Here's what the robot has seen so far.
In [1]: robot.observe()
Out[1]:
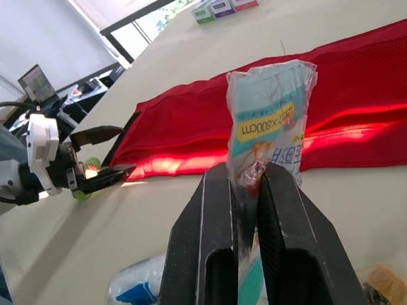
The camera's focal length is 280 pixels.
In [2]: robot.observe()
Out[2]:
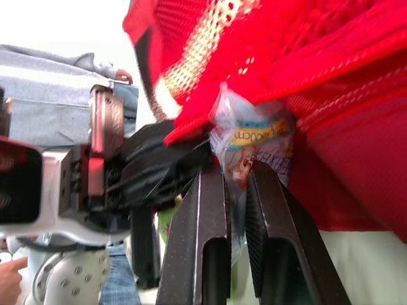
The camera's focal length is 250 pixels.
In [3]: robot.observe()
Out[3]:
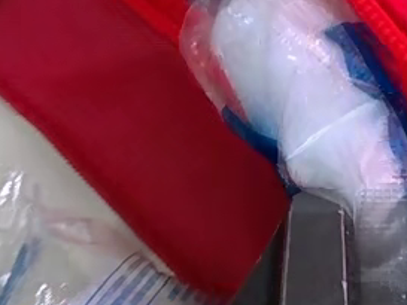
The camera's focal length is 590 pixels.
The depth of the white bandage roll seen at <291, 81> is 8.9 centimeters.
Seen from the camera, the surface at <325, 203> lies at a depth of 8.0 centimeters.
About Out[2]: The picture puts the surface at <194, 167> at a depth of 9.6 centimeters.
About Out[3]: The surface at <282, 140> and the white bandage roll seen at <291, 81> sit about 0.9 centimeters from each other.
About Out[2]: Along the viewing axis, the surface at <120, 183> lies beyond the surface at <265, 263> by 5.6 centimeters.
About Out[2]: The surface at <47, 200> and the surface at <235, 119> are 11.2 centimeters apart.
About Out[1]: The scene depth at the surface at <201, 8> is 63.9 centimeters.
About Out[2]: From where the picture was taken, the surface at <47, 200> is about 13.0 centimeters away.
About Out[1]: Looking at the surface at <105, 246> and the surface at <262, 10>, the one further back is the surface at <262, 10>.
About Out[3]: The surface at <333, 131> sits 8.3 centimeters from the camera.
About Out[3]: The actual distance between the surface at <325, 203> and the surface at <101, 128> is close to 6.6 centimeters.
